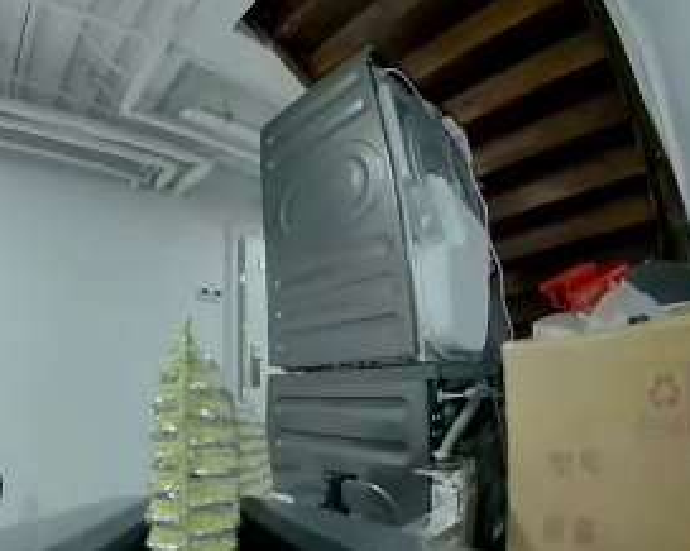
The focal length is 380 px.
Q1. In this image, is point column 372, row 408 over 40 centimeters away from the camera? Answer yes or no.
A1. yes

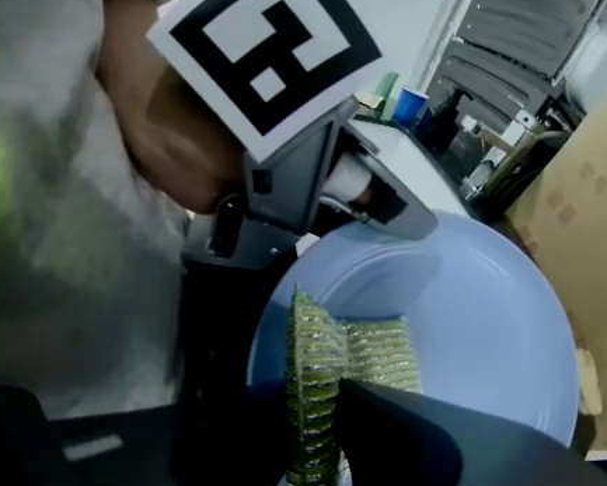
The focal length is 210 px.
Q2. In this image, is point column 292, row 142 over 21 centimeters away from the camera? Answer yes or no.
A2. no

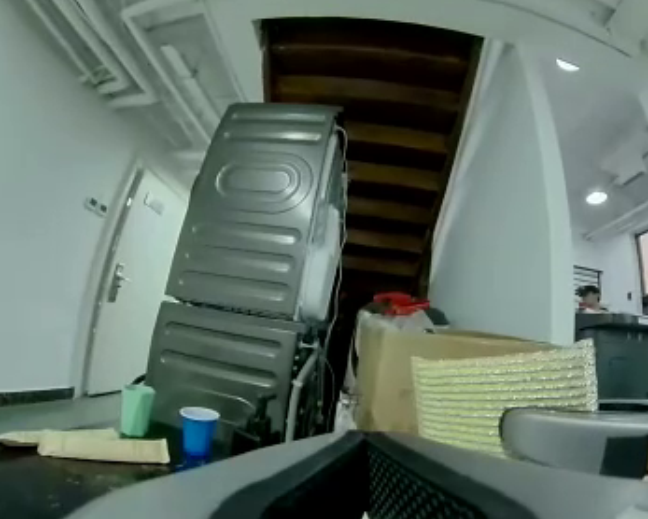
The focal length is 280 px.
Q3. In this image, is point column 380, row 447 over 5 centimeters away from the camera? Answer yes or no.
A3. yes

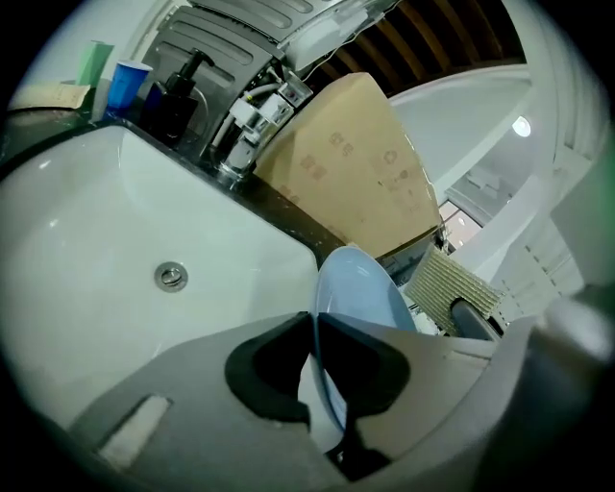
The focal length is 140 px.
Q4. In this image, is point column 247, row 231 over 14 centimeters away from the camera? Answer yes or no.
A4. yes

